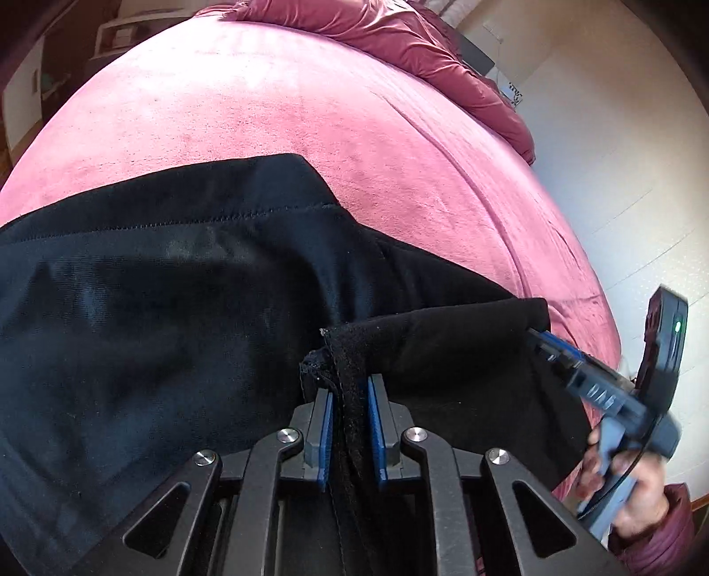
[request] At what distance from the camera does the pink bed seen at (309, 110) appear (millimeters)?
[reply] About 237mm.
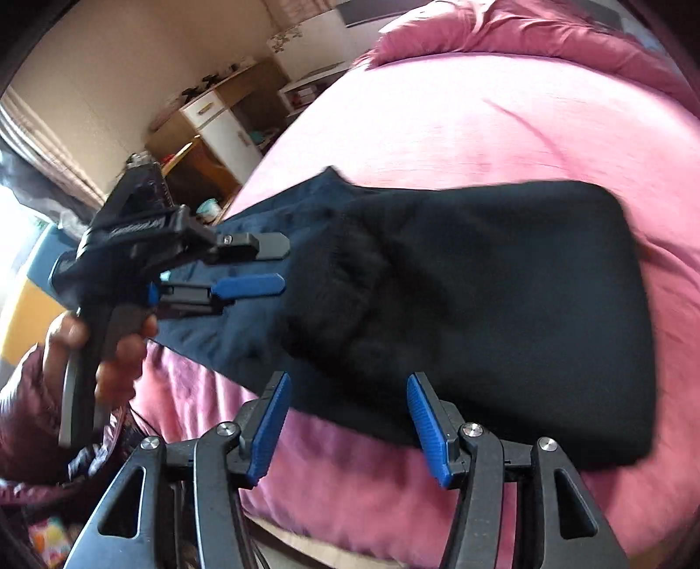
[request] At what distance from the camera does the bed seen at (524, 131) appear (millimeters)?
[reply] About 198mm.
